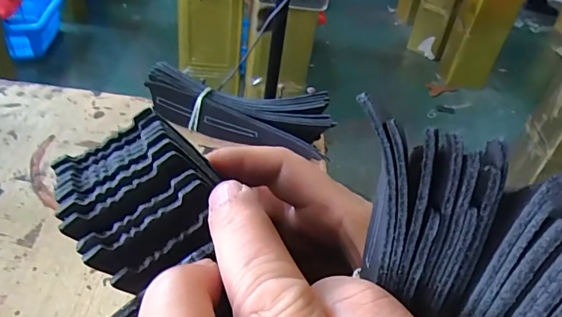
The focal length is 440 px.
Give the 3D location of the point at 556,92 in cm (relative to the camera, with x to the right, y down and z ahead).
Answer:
(87.0, -20.8, 137.6)

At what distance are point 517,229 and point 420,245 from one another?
2.4 cm

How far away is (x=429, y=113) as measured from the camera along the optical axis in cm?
205.8

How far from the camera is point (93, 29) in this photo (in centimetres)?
222.5

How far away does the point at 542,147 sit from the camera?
1.429 meters

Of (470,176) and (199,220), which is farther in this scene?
(199,220)

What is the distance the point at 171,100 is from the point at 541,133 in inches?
55.78

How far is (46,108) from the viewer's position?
441mm

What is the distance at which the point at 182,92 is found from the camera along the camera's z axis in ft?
1.373

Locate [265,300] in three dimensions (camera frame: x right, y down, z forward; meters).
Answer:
(-0.004, 0.032, 0.100)

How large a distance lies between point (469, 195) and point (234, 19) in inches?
55.22

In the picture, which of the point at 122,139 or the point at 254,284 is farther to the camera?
the point at 122,139

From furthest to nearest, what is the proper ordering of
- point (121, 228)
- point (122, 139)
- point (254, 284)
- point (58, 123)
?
1. point (58, 123)
2. point (122, 139)
3. point (121, 228)
4. point (254, 284)

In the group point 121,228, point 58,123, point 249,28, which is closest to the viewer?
point 121,228

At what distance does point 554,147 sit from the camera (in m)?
1.390

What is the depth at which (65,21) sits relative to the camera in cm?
216.3

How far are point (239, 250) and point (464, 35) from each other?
7.388ft

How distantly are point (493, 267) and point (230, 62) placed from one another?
4.885ft

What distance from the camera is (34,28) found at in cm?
186.7

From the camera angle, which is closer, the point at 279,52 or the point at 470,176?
the point at 470,176

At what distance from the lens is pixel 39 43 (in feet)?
6.129

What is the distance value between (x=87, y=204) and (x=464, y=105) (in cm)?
223.0

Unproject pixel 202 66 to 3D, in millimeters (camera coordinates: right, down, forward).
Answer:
(-279, -326, 1549)
